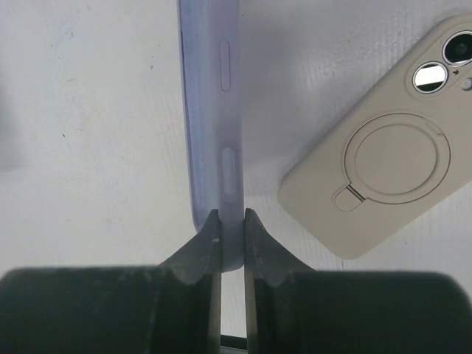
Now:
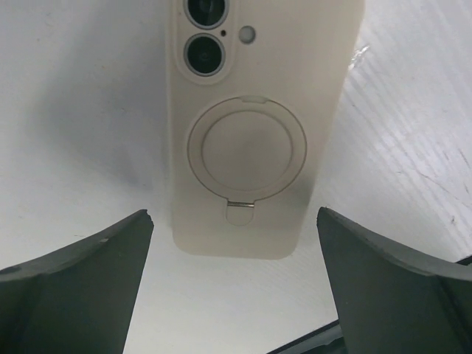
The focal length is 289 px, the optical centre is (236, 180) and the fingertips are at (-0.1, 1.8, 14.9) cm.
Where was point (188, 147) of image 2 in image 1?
[361, 127]
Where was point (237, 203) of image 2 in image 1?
[354, 191]
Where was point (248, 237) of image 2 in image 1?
[336, 222]
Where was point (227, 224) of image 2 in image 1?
[331, 202]
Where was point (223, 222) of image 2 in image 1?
[330, 198]
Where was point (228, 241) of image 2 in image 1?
[318, 215]
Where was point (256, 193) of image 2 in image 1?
[372, 193]
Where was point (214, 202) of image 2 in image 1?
[339, 178]
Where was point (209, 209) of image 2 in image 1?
[330, 181]
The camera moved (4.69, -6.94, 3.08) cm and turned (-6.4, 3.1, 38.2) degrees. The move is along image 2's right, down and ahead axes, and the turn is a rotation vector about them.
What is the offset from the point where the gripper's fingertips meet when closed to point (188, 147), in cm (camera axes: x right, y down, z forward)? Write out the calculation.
Same point in image 1: (361, 127)
Lens distortion: small
Without the rotation = (361, 127) rotated by (6.4, -3.1, -38.2) degrees = (278, 33)
Shift in y = 33 − 147 = -114 px
Pixels from centre = 33 − 180 = -147 px
Depth = (focal length × move down − pixels from centre × move ahead) / shift = (289 × (-6.94) − (-147) × 3.08) / (-114) = (-2005.66 − (-452.76)) / (-114) = -1552.9 / (-114) = 13.6 cm
Right of the camera = (x − centre x) × depth / focal length = (188 − 236) × 13.6 / 289 = -2.3 cm
Down from the camera = (y − centre y) × depth / focal length = (147 − 180) × 13.6 / 289 = -1.6 cm
From the fingertips = (right, down, depth) − fingertips = (-2.3, -1.6, 13.6) − (-0.1, 1.8, 14.9) = (-2.2, -3.4, -1.3) cm
Would closing now pinch that exact spot? no
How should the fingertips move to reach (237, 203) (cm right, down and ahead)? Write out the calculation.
Same point in image 1: (354, 191)
Lens distortion: small
Without the rotation = (354, 191) rotated by (6.4, -3.1, -38.2) degrees = (310, 91)
Shift in y = 91 − 203 = -112 px
Pixels from centre = 91 − 180 = -89 px
Depth = (focal length × move down − pixels from centre × move ahead) / shift = (289 × (-6.94) − (-89) × 3.08) / (-112) = (-2005.66 − (-274.12)) / (-112) = -1731.54 / (-112) = 15.5 cm
Right of the camera = (x − centre x) × depth / focal length = (237 − 236) × 15.5 / 289 = 0.1 cm
Down from the camera = (y − centre y) × depth / focal length = (203 − 180) × 15.5 / 289 = 1.2 cm
From the fingertips = (right, down, depth) − fingertips = (0.1, 1.2, 15.5) − (-0.1, 1.8, 14.9) = (0.2, -0.6, 0.6) cm
Would closing now pinch that exact spot? maybe
